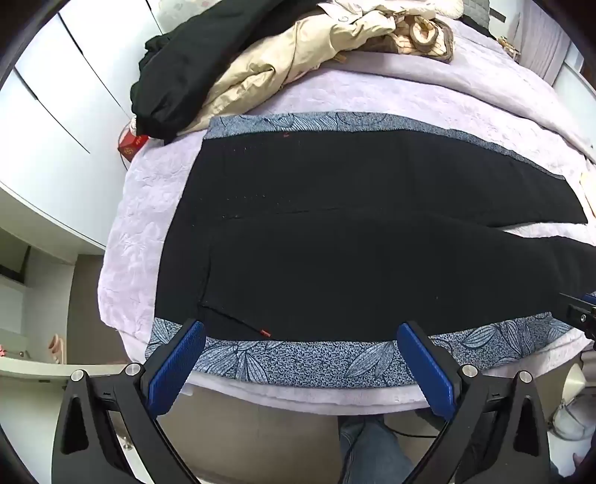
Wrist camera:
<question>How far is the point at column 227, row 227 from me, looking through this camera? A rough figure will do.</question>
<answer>25 centimetres</answer>
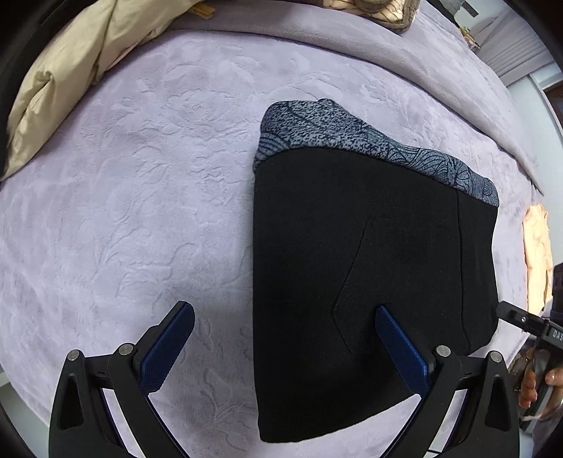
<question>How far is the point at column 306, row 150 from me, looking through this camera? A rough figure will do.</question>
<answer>13 centimetres</answer>
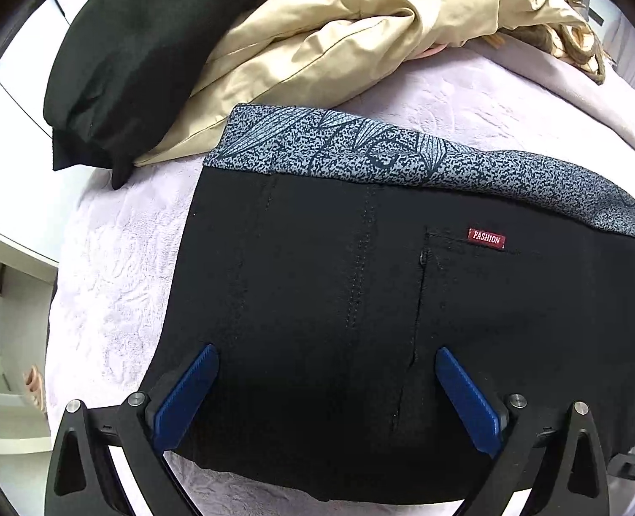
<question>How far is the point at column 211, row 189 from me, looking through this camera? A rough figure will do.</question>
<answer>14 centimetres</answer>
